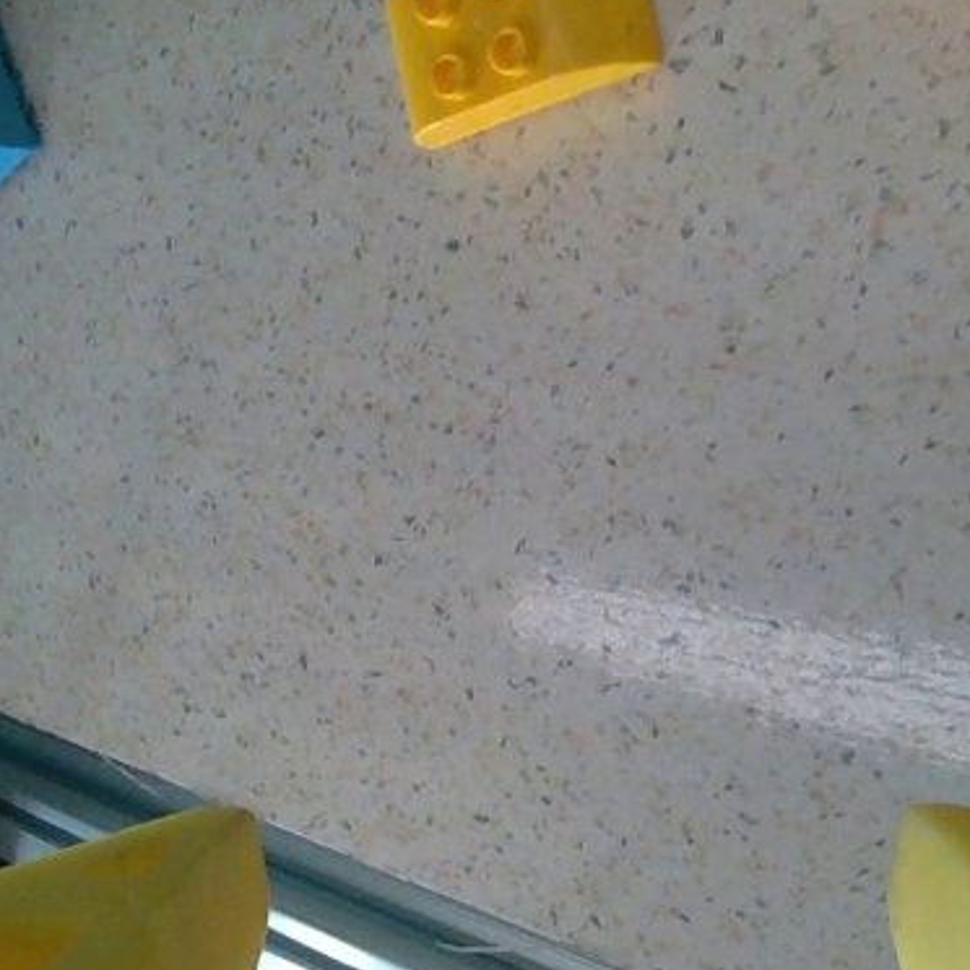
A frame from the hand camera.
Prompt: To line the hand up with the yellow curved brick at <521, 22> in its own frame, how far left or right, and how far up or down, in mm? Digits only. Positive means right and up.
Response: (-10, 64)

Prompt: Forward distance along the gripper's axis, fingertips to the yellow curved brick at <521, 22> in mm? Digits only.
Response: 163

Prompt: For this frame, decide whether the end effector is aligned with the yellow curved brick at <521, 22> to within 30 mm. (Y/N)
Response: N

